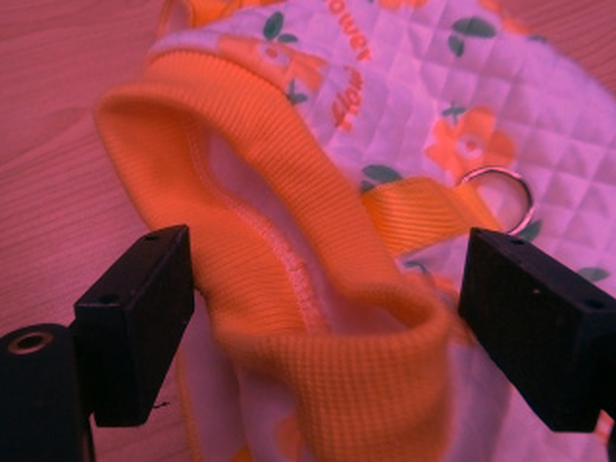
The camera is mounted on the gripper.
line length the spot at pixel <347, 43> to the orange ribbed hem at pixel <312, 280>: 0.09 m
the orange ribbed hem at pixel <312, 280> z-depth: 0.09 m
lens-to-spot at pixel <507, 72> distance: 0.14 m
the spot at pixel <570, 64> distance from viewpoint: 0.14 m
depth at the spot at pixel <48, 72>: 0.16 m
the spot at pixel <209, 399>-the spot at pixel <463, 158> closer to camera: The spot at pixel <209, 399>
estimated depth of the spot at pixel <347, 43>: 0.14 m
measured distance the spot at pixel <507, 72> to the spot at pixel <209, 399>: 0.14 m
